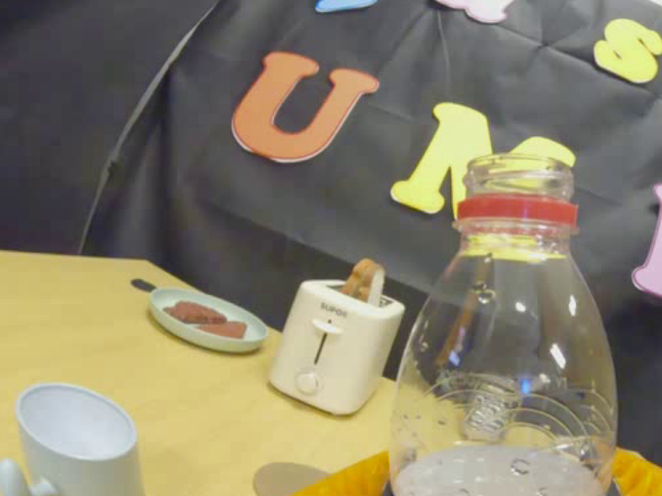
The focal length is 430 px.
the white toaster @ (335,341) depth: 48.9 cm
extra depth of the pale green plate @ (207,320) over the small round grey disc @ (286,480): 36.3 cm
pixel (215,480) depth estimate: 29.1 cm
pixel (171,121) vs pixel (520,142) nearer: pixel (520,142)
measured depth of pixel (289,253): 89.6 cm
